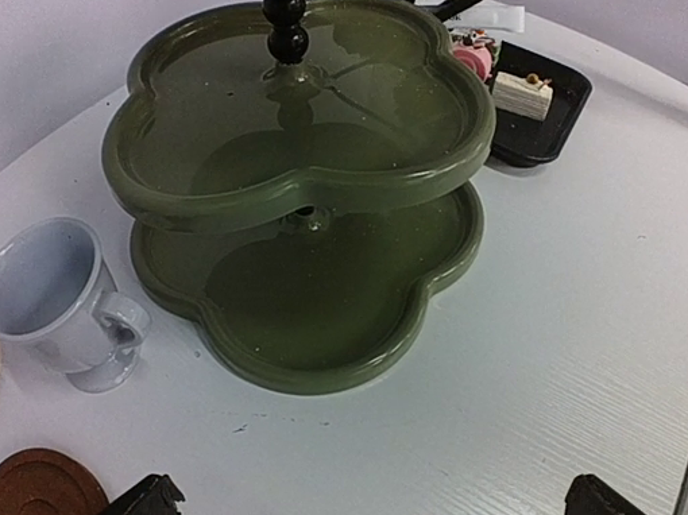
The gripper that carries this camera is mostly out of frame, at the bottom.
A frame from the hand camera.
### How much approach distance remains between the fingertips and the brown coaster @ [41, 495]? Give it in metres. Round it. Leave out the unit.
0.07

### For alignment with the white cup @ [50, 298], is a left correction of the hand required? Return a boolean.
True

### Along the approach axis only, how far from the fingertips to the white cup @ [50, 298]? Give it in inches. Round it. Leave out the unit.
6

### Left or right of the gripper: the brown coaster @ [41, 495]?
left

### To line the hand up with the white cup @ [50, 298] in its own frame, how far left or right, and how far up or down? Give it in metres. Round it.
left: 0.22, then down: 0.04

